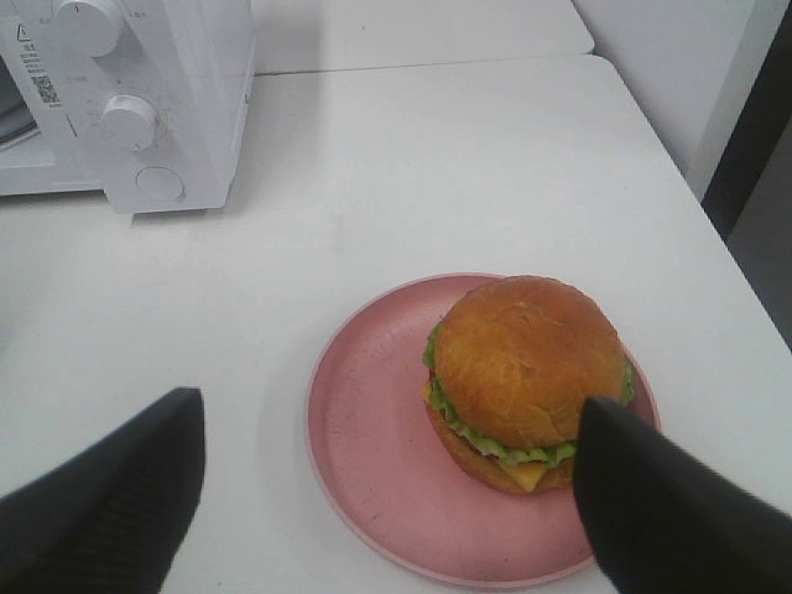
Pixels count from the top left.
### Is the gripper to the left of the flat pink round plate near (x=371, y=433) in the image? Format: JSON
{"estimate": false}

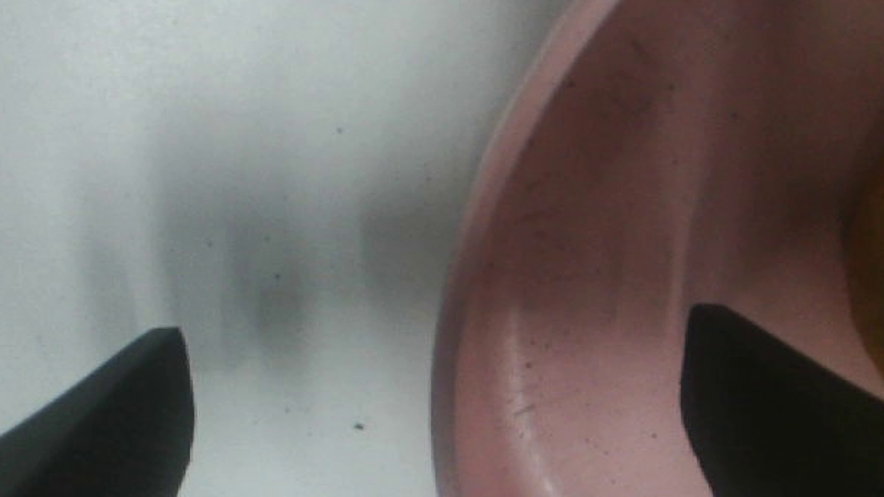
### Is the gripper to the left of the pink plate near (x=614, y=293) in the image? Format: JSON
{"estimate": true}

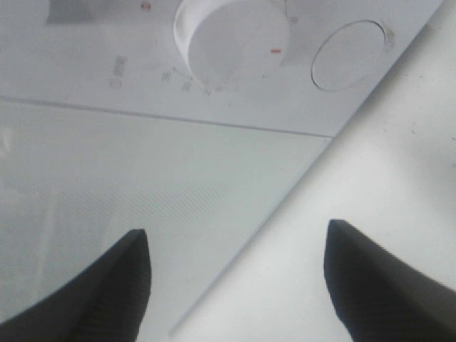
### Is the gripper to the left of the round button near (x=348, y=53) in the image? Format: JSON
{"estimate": true}

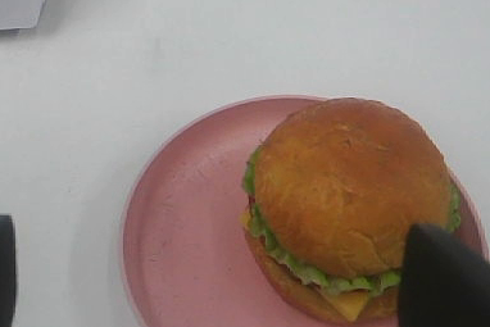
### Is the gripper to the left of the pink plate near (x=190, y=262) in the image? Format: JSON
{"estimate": false}

